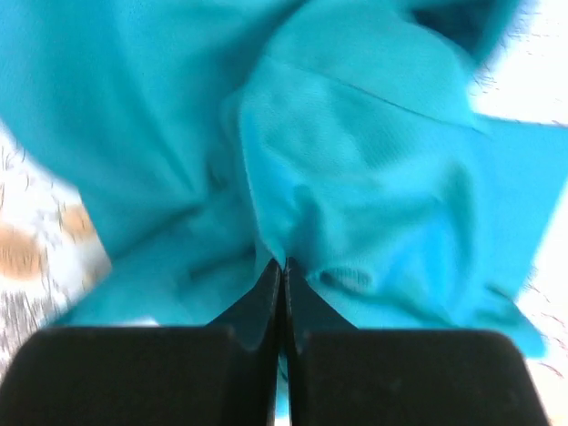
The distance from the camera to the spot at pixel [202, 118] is 17.1 cm.
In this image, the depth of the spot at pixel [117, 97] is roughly 16.2 cm.
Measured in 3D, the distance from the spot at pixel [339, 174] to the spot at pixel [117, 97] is 10.5 cm.
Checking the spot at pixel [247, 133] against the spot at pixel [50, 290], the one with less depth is the spot at pixel [247, 133].
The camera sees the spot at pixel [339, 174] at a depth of 15.8 cm.
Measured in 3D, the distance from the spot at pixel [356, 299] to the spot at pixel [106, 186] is 13.4 cm.
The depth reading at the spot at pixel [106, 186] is 17.3 cm.
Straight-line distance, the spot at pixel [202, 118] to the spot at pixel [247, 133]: 3.1 cm.
